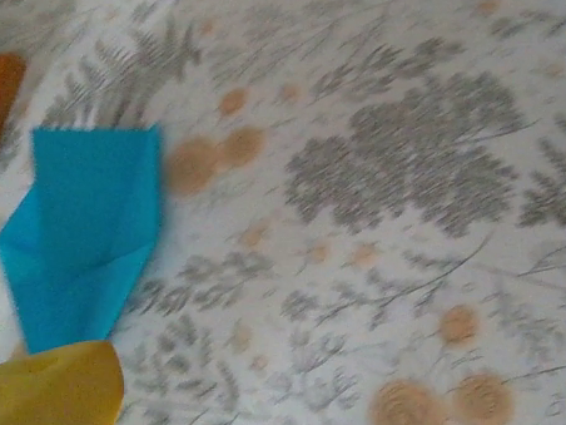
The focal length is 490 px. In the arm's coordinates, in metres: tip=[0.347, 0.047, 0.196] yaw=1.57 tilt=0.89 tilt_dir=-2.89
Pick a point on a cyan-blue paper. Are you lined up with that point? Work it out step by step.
Cyan-blue paper: pixel (77, 242)
Where the gripper would land if lowered straight down: (464, 377)
Gap right in the image ≈ -0.250 m
Gap up in the image ≈ 0.090 m
Image right, in the arm's axes = (cos(yaw), sin(yaw)) = (cos(1.57), sin(1.57)) = (0.001, 1.000)
Image up, in the arm's axes = (-sin(yaw), cos(yaw)) = (-1.000, 0.001)
Move = gap right × image right + gap up × image up = -0.250 × (0.001, 1.000) + 0.090 × (-1.000, 0.001) = (-0.090, -0.250) m
New position = tip + move = (0.347, 0.047) + (-0.090, -0.250) = (0.257, -0.203) m
Length of the move = √((-0.090)² + (-0.250)²) = 0.266 m
Lined up (within 0.02 m)? 0.266 ≥ 0.02, so no
